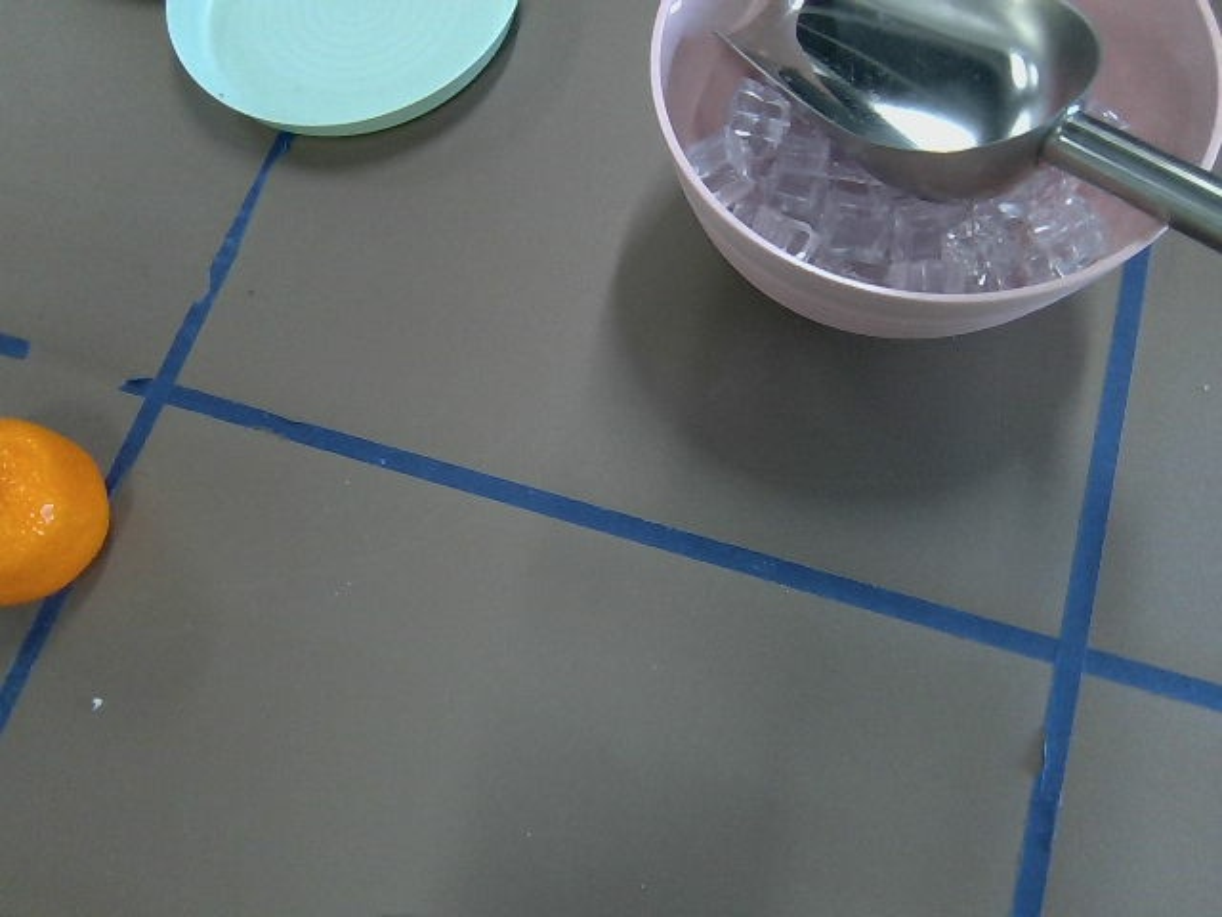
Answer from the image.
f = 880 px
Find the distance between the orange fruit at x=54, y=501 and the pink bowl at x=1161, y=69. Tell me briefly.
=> They're about 457 millimetres apart.
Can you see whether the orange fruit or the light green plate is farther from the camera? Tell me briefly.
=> That's the light green plate.
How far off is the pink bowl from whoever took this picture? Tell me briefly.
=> Maybe 331 millimetres.
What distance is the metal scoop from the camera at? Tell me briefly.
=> Looks like 325 millimetres.
